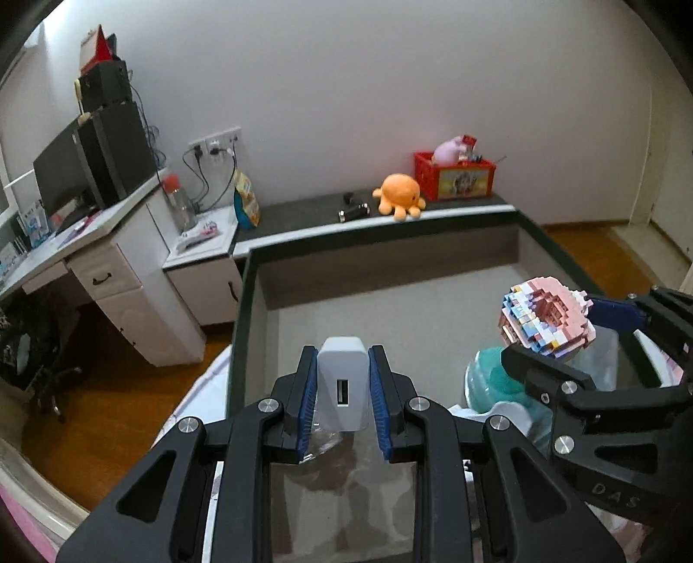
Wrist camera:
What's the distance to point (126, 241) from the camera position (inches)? 25.3 in, roughly.
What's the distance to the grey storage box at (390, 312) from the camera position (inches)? 8.7 in, roughly.
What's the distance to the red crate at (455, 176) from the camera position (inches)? 37.1 in, roughly.
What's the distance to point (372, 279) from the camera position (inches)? 9.7 in, roughly.
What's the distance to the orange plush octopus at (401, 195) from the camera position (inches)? 35.2 in, roughly.
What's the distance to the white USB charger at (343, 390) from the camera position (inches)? 4.1 in, roughly.
